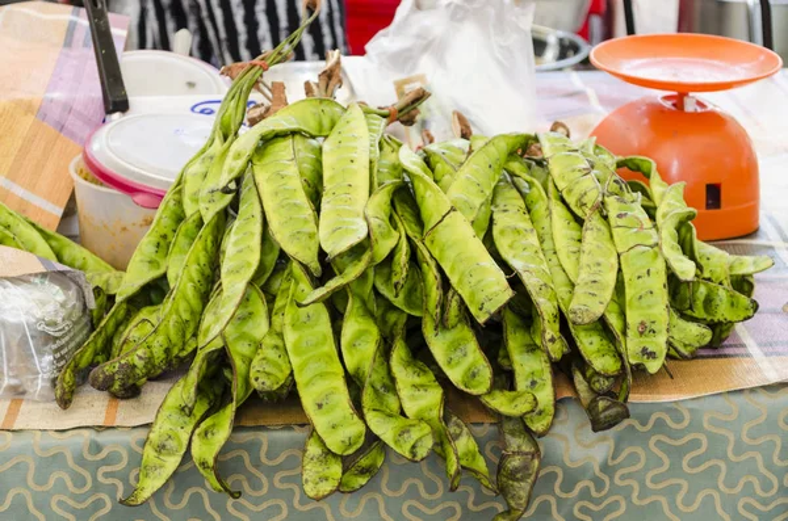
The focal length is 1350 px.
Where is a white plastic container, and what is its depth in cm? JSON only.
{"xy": [108, 218], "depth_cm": 136.6}
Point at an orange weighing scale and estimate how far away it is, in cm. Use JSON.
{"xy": [688, 120], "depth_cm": 150.2}
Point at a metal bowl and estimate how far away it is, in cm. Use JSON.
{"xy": [557, 49], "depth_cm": 237.5}
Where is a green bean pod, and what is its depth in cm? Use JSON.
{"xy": [242, 387], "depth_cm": 118.7}
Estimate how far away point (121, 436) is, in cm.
121.2
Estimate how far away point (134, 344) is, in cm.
121.6
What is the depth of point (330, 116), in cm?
128.4
